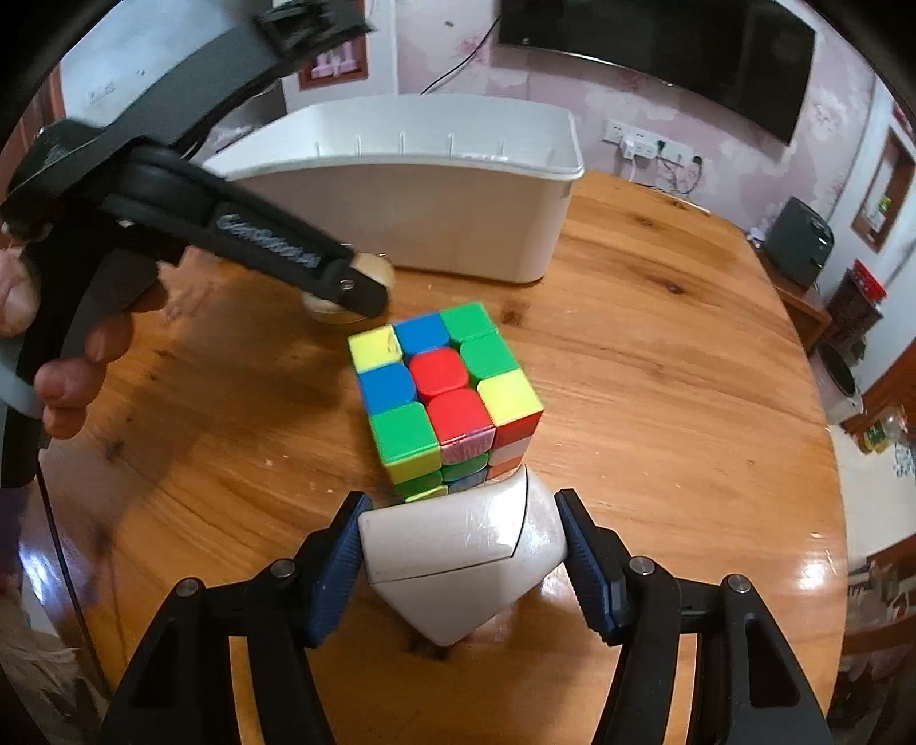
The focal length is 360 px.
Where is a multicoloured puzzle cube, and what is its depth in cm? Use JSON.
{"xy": [441, 390], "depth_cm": 11.4}
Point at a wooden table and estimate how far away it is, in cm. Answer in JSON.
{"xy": [659, 402], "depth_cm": 17.8}
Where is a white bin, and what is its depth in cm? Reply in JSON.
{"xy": [430, 218], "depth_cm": 18.3}
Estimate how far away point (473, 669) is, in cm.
11.1
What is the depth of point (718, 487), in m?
0.151
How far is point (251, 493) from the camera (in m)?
0.144
